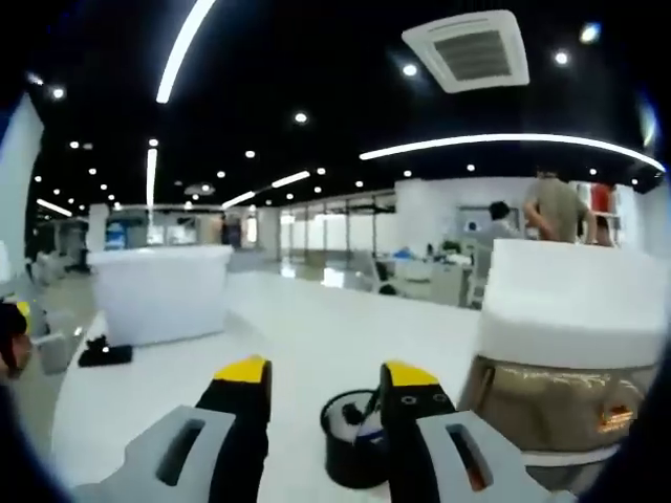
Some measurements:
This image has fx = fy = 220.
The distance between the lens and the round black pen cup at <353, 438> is 139 mm.
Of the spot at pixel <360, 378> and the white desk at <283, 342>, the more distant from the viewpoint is the white desk at <283, 342>.
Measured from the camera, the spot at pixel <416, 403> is 67 mm away.
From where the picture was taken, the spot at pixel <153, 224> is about 4414 mm away.
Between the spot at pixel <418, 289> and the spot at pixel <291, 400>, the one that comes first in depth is the spot at pixel <291, 400>.
